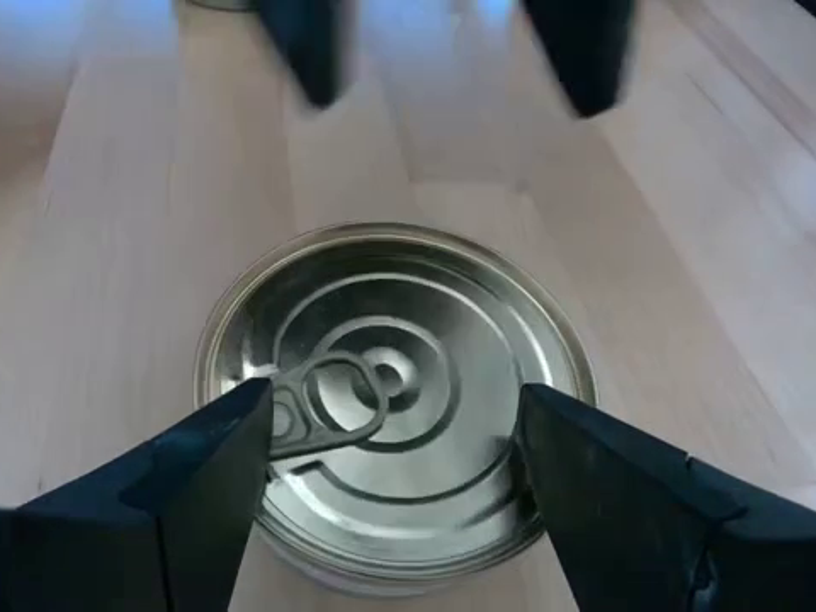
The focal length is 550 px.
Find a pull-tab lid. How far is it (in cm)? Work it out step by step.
Location: (412, 340)
Endpoints: (316, 231), (488, 567)
Apparent size = sqrt((488 - 316)^2 + (567 - 231)^2) = 377 px
True size: about 8.3 cm
Depth = focal length * true size / apparent size = 550 * 8.3 / 377 = 12.1 cm
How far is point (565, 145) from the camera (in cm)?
23.0
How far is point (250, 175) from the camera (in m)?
0.207
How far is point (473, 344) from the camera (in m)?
0.124
